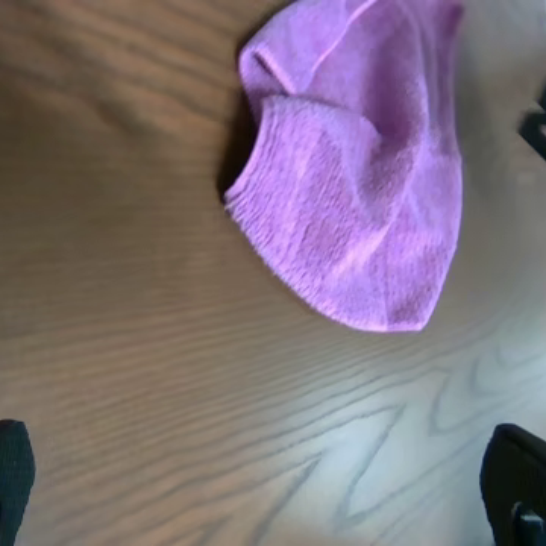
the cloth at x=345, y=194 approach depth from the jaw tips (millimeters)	215
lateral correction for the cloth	right
